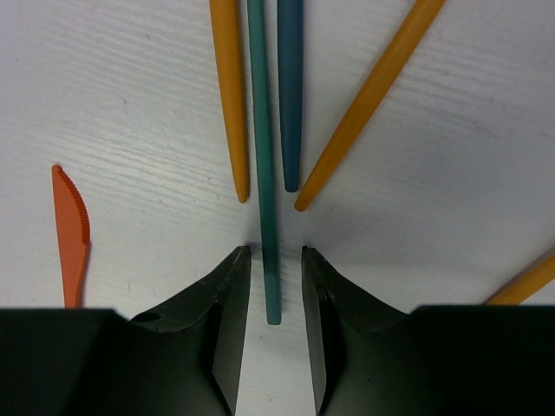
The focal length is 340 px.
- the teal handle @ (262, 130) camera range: 124 mm
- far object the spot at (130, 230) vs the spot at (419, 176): The spot at (130, 230)
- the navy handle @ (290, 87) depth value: 115 mm
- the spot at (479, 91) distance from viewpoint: 113 mm
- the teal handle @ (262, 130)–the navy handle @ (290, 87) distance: 18 mm
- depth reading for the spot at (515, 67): 108 mm
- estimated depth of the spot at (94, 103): 126 mm
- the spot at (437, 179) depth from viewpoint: 128 mm
